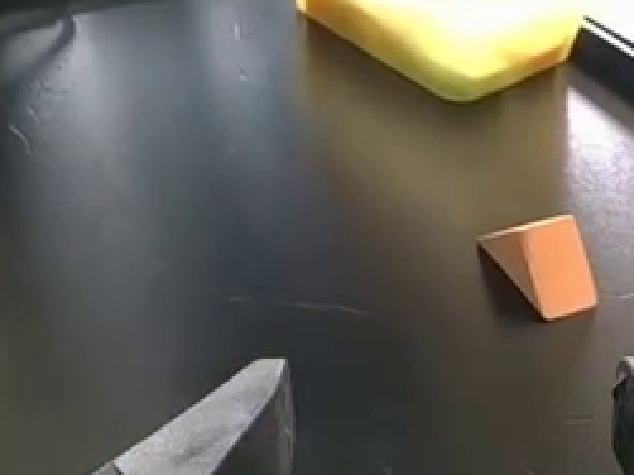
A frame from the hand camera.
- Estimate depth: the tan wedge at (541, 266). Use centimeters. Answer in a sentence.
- The tan wedge at (541, 266) lies at roughly 34.8 cm from the camera.
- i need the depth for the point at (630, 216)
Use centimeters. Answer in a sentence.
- The point at (630, 216) sits 40.4 cm from the camera.
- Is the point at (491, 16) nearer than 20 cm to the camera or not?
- nope
